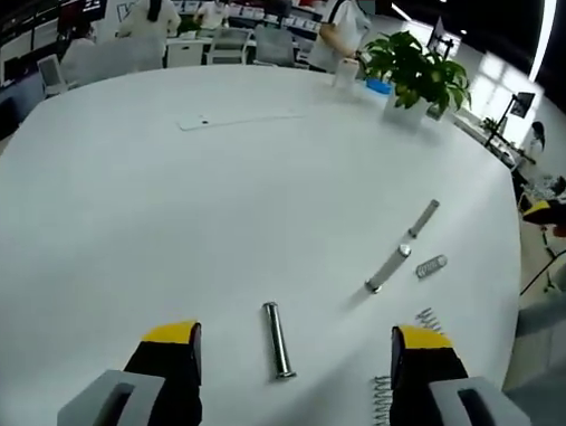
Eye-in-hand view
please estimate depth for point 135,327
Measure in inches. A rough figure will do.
I'd say 5 inches.
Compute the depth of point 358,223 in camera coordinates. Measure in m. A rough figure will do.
About 0.27 metres.
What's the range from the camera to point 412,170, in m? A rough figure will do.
The depth is 0.43 metres.
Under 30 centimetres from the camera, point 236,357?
Yes
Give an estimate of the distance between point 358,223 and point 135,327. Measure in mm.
Roughly 251 millimetres in a straight line.
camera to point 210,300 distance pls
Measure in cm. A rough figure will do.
I'd say 17 centimetres.
